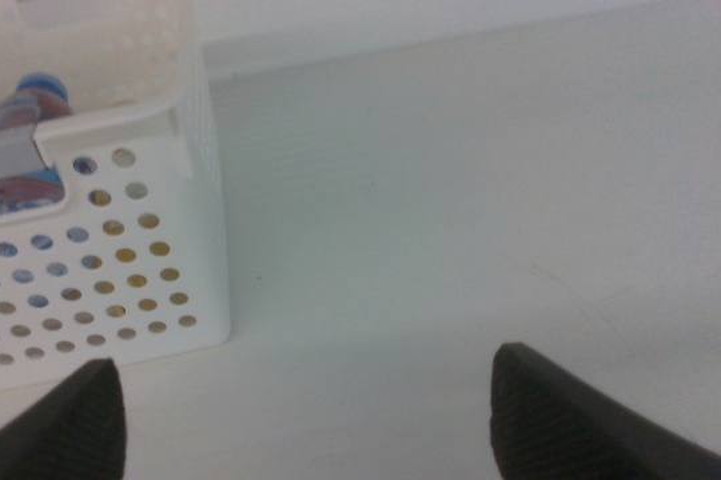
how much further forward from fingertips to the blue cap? 35.7cm
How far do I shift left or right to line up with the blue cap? 19.2cm to the left
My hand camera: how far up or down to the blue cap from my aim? 2.2cm up
